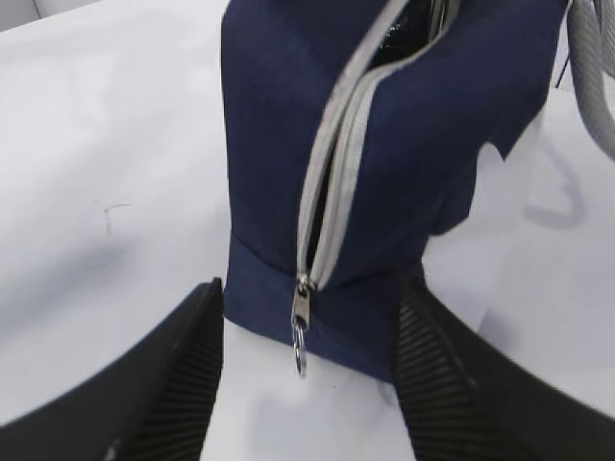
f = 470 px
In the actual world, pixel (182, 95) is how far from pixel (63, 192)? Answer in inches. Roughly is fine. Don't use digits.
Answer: Seven inches
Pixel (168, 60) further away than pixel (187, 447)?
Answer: Yes
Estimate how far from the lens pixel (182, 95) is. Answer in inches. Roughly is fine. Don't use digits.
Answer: Twenty-one inches
